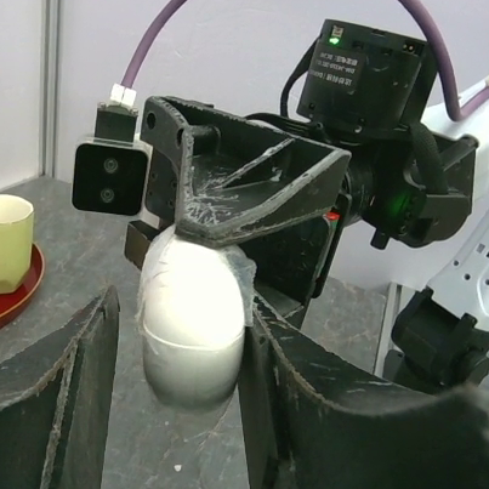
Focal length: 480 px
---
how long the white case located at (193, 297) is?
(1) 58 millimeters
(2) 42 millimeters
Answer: (2) 42 millimeters
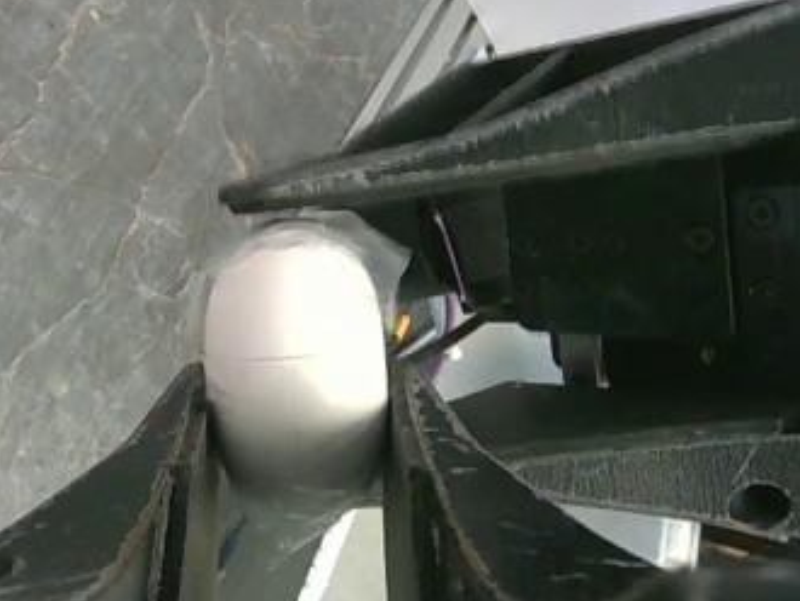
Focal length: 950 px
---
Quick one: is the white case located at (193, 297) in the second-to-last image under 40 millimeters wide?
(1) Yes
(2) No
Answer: (1) Yes
